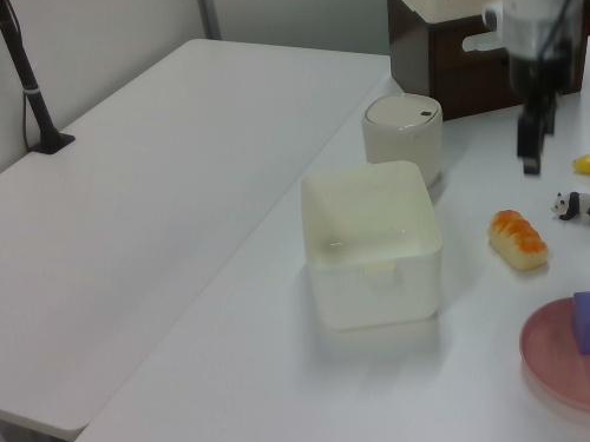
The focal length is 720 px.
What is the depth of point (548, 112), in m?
0.87
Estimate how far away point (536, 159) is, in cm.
86.1
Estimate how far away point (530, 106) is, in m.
0.86
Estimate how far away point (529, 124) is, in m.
0.84
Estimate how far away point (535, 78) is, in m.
0.83
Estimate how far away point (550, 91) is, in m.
0.84
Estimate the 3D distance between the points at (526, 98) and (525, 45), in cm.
7.4
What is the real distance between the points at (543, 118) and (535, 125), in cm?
3.2
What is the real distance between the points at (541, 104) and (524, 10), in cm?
12.3
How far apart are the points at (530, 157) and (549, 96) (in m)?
0.08
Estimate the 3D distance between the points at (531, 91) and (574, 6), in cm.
11.0
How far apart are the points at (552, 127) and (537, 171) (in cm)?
9.3
